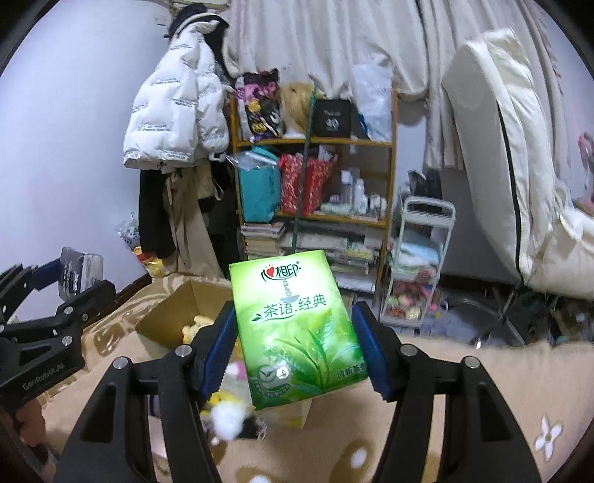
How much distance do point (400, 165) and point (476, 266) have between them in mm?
746

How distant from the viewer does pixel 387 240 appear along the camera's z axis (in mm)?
902

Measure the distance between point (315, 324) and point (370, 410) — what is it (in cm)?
27.4

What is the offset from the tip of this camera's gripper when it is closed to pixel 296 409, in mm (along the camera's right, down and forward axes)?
(0, 139, 72)

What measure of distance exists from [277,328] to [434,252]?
899 millimetres

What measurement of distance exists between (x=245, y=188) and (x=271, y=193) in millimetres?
113

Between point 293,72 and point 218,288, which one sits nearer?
point 218,288

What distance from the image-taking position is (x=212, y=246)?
3.613 feet

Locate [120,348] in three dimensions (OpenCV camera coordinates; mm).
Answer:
(-352, 205, 325)

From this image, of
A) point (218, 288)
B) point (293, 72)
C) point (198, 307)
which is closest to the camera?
point (218, 288)

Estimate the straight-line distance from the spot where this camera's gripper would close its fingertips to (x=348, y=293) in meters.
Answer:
1.012

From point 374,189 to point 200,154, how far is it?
2.709ft

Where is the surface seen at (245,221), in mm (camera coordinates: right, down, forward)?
(-240, -116, 1067)

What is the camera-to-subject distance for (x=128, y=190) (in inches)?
38.55

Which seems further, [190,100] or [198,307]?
[190,100]

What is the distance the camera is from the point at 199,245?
3.613ft

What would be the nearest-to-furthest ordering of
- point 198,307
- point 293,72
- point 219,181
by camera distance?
point 198,307, point 293,72, point 219,181

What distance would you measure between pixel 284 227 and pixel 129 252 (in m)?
0.906

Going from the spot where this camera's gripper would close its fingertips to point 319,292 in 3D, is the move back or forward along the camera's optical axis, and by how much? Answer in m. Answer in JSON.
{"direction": "back", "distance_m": 0.024}

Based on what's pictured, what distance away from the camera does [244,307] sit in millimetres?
100

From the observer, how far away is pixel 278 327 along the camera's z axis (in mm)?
94

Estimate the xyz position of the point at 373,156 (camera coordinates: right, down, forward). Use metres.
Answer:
(0.385, -0.448, 1.030)

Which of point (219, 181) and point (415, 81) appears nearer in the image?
point (415, 81)

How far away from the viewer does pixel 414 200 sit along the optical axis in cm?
66.6

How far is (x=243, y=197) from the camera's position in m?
0.989

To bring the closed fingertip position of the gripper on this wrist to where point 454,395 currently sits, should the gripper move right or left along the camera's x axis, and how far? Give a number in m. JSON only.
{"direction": "right", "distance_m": 0.055}

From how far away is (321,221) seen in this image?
1.031m
